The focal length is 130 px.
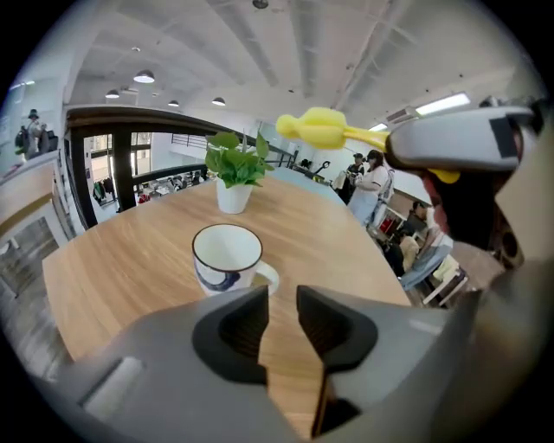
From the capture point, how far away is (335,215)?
688 millimetres

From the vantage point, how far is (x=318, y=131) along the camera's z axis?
82 millimetres

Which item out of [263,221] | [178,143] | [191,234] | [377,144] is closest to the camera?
[377,144]

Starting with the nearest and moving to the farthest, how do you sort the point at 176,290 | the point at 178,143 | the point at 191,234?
the point at 176,290
the point at 191,234
the point at 178,143

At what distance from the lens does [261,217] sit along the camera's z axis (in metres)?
0.411

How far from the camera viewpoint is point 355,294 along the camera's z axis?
0.246 metres

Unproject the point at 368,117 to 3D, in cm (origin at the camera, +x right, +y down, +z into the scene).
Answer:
(305.9, -362.9, 330.2)

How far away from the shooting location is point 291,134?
99 millimetres

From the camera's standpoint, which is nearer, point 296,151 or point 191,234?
point 191,234

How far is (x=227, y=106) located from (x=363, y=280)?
23.181 ft

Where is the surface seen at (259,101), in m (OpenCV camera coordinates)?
(-0.847, -4.870, 4.173)

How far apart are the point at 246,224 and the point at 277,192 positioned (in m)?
0.379

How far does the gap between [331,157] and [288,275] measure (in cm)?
593.7

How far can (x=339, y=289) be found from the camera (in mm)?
250

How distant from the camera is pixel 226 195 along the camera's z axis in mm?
335

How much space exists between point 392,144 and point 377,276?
404mm

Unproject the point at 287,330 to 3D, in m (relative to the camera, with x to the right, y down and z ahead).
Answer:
(0.011, 0.158, 0.156)

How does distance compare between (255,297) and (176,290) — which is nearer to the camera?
(255,297)

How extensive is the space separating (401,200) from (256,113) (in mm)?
6346

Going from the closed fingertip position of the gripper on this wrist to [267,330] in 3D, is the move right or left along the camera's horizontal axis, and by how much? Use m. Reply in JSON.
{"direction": "left", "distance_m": 0.025}

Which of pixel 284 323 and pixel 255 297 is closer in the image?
pixel 255 297

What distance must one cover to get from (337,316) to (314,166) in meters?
6.024

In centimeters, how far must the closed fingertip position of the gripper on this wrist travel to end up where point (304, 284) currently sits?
15.4

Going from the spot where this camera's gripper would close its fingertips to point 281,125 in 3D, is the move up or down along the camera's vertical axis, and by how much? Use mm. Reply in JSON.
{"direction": "up", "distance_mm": 135}

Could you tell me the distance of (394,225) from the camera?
3214mm

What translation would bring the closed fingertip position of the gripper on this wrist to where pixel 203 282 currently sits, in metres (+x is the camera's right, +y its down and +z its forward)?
(-0.089, 0.012, 0.010)

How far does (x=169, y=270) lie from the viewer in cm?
17.0
